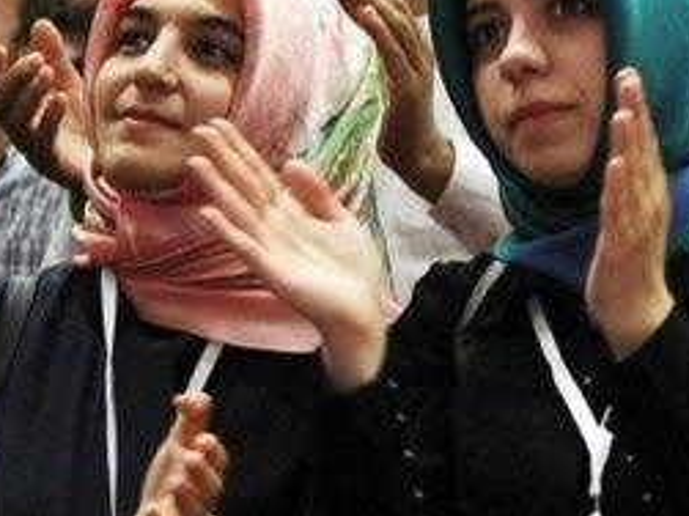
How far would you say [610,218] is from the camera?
5.77ft

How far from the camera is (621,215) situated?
5.77 feet

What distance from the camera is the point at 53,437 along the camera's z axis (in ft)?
6.96

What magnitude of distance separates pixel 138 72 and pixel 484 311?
1.24 ft

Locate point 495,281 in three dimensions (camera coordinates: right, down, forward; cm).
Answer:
(12, 2, 206)

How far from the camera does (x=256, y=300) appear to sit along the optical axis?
2.15 metres

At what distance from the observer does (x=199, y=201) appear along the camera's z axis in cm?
216

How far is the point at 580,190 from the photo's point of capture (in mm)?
1981

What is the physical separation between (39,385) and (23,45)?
133cm

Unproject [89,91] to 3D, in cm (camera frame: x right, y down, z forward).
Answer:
(-23, -15, 226)

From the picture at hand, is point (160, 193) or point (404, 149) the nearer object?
point (160, 193)

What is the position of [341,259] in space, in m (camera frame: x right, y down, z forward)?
(0.00, 0.00, 1.92)

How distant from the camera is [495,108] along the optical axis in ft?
6.65

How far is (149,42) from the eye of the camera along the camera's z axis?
2243 millimetres

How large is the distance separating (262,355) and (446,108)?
33.4 inches

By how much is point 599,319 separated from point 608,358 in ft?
0.53

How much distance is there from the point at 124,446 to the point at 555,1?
0.51 m

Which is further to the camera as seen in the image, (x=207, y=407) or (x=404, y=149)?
(x=404, y=149)

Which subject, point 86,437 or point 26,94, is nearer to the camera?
point 86,437

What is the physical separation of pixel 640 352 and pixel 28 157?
3.20ft

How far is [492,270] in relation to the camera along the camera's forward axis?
2081 millimetres
